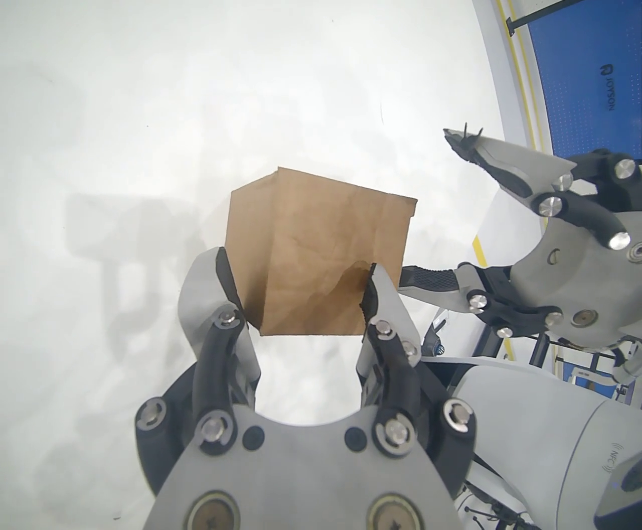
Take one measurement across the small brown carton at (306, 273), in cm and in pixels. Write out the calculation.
Actual span ≈ 8.0 cm
Opposite edges: (292, 334), (329, 179)
Span in pixels = √((329 − 292)² + (334 − 179)²) = 159 px
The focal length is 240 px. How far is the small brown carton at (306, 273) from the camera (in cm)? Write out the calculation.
Distance = focal length × actual span ÷ span in pixels = 240 × 8.0 ÷ 159 = 12.1 cm
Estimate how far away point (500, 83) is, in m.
1.854
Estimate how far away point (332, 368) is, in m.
0.263
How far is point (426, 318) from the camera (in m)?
0.370
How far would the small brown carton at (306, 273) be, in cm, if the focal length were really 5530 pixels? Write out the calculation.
Distance = focal length × actual span ÷ span in pixels = 5530 × 8.0 ÷ 159 = 278.2 cm
